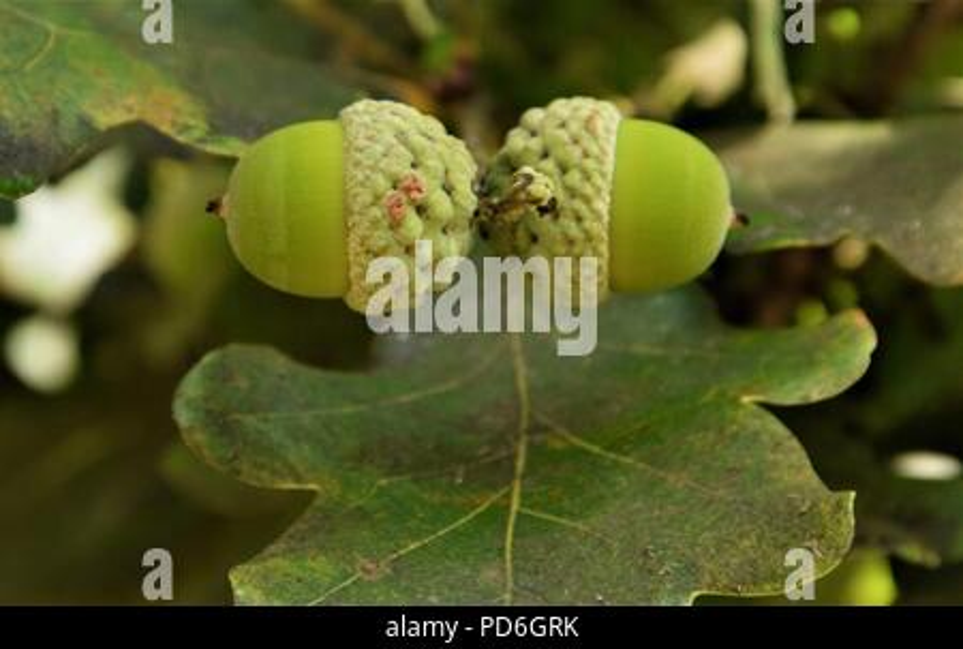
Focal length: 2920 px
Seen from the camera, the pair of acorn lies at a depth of 9.0 inches.
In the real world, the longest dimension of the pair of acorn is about 1.6 inches.
